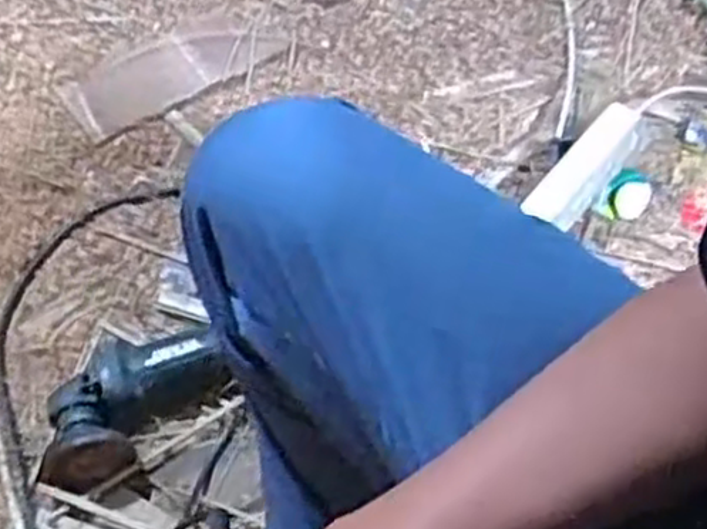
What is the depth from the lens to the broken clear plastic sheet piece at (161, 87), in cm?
125.3
